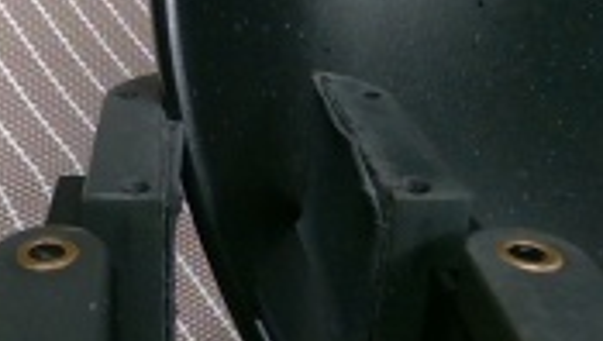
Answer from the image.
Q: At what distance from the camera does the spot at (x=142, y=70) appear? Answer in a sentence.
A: It's about 25.8 centimetres away.
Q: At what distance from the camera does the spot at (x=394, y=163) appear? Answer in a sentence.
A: It's about 8.5 centimetres away.
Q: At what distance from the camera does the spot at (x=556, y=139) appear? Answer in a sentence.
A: It's about 16.3 centimetres away.
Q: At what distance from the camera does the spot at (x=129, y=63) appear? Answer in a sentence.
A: It's about 25.6 centimetres away.
